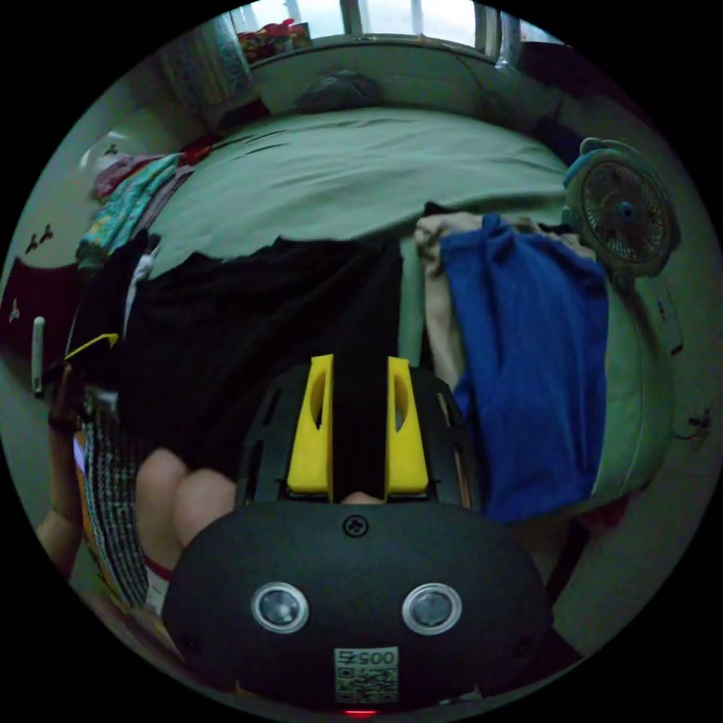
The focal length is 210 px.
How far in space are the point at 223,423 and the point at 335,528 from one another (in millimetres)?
257

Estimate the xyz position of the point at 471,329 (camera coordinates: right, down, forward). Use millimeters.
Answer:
(92, -32, 166)

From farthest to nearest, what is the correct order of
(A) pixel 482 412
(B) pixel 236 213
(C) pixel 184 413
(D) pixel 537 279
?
(B) pixel 236 213, (C) pixel 184 413, (D) pixel 537 279, (A) pixel 482 412

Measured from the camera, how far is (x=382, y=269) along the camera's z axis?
9.27 inches

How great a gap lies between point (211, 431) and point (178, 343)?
15.8cm

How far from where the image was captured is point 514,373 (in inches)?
5.44

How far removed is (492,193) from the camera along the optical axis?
0.833 feet

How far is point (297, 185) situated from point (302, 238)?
174mm

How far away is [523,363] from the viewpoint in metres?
0.14

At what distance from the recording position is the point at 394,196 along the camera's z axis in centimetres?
29.5

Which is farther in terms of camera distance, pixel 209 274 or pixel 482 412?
pixel 209 274

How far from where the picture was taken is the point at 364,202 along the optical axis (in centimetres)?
29.7

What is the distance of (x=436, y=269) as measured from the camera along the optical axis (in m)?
0.20

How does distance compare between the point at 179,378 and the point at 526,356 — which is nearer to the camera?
the point at 526,356

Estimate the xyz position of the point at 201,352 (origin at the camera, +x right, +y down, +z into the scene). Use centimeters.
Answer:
(-24.0, -2.1, 25.5)

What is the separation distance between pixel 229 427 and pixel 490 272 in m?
0.34

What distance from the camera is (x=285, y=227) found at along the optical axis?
0.981 feet

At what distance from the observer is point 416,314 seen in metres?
0.24

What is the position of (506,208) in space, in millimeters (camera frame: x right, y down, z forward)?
(250, -277, 257)

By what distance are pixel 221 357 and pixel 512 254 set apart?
367mm

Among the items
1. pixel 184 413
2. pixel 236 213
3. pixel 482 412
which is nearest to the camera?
pixel 482 412

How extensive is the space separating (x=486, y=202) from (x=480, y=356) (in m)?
0.31

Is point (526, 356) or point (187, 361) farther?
point (187, 361)
